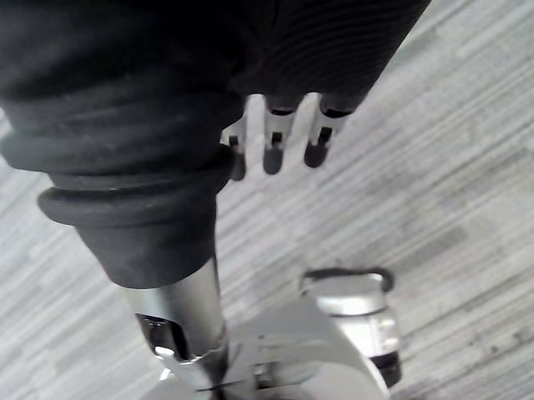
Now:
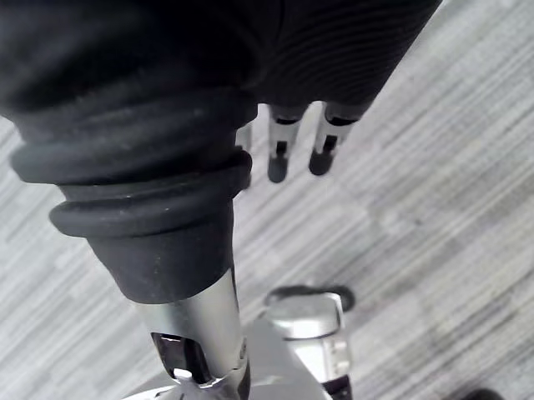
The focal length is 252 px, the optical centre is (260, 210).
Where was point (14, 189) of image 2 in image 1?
[0, 180]
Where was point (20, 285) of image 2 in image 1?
[1, 269]
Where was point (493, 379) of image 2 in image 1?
out of view
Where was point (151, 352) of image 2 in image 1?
[105, 342]
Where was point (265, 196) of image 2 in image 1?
hidden
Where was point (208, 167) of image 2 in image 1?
on the gripper
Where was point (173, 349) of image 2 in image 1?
on the gripper
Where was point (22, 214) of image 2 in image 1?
[5, 204]
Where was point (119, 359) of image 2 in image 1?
[76, 346]
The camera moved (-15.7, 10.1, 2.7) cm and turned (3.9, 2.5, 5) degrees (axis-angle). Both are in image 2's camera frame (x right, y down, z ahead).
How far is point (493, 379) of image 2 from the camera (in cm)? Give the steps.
Match in image 1: out of view, so can't triangulate
Depth ≈ 46.4 cm
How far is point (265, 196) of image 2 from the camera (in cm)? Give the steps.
Match in image 1: hidden, so can't triangulate
Depth ≈ 58.6 cm
